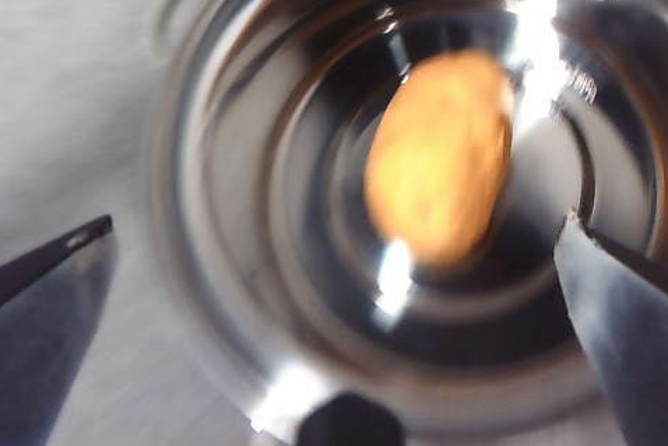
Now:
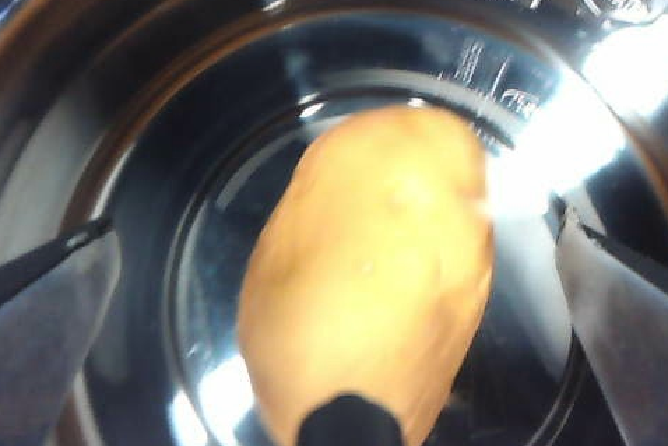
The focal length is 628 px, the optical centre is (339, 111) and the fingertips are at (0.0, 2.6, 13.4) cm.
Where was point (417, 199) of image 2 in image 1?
[458, 99]
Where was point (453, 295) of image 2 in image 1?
[479, 148]
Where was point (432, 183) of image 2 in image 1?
[466, 92]
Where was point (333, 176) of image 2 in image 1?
[414, 93]
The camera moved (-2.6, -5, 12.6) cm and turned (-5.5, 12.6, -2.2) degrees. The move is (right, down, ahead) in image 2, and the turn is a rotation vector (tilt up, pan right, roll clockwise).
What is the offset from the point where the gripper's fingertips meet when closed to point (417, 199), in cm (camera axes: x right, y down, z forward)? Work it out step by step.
Same point in image 1: (458, 99)
Lens distortion: small
With the camera's turn undone = (458, 99) rotated by (5.5, -12.6, 2.2) degrees = (320, 41)
Disparity in y = 41 - 199 = -158 px
Pixels from centre = 41 - 111 = -70 px
Depth = (focal length × move down - pixels from centre × move ahead) / disparity = (628 × (-5) - (-70) × 12.6) / (-158) = (-3140 - (-882)) / (-158) = -2258 / (-158) = 14.3 cm
Right of the camera = (x - centre x) × depth / focal length = (417 - 339) × 14.3 / 628 = 1.8 cm
Down from the camera = (y - centre y) × depth / focal length = (199 - 111) × 14.3 / 628 = 2.0 cm
Offset = (right, down, depth) - fingertips = (1.8, 2.0, 14.3) - (0.0, 2.6, 13.4) = (1.8, -0.6, 0.9) cm
Between the fingers? maybe
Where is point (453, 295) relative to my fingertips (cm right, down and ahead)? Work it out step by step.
Same point in image 1: (479, 148)
Lens distortion: small
With the camera's turn undone = (479, 148) rotated by (5.5, -12.6, 2.2) degrees = (338, 90)
Disparity in y = 90 - 295 = -205 px
Pixels from centre = 90 - 111 = -21 px
Depth = (focal length × move down - pixels from centre × move ahead) / disparity = (628 × (-5) - (-21) × 12.6) / (-205) = (-3140 - (-264.6)) / (-205) = -2875.4 / (-205) = 14.0 cm
Right of the camera = (x - centre x) × depth / focal length = (453 - 339) × 14.0 / 628 = 2.5 cm
Down from the camera = (y - centre y) × depth / focal length = (295 - 111) × 14.0 / 628 = 4.1 cm
Offset = (right, down, depth) - fingertips = (2.5, 4.1, 14.0) - (0.0, 2.6, 13.4) = (2.5, 1.5, 0.6) cm
Between the fingers? maybe
